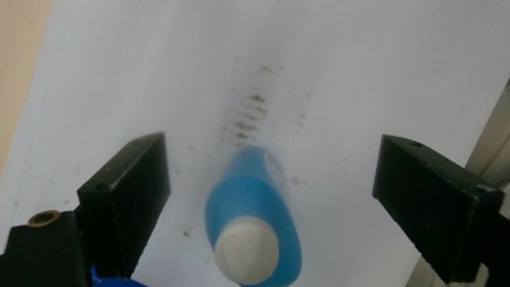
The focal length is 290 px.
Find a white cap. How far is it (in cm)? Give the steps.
Position in the image: (246, 249)
Endpoints: (247, 217), (247, 283)
Apparent size = 283 - 217 = 66 px
True size ≈ 3.2 cm
Depth = focal length · true size / apparent size = 290 · 3.2 / 66 = 14.1 cm
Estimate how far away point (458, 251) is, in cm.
7.1
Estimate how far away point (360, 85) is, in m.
0.312
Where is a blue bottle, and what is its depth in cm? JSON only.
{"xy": [250, 225], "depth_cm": 14.6}
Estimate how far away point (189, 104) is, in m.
0.329
